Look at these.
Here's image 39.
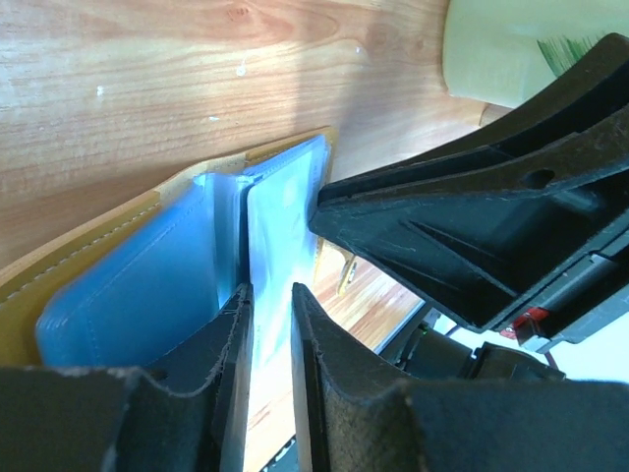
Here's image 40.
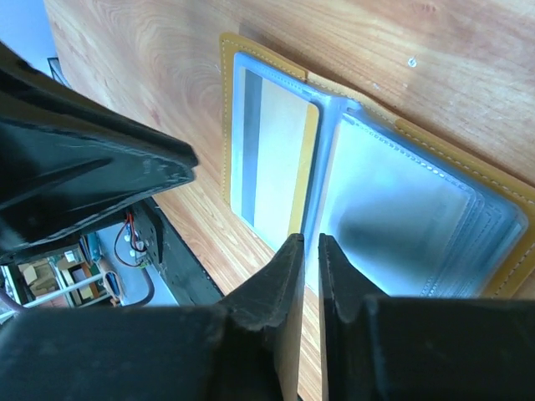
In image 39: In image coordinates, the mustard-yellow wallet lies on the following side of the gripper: left.
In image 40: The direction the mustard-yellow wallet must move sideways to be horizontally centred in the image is left.
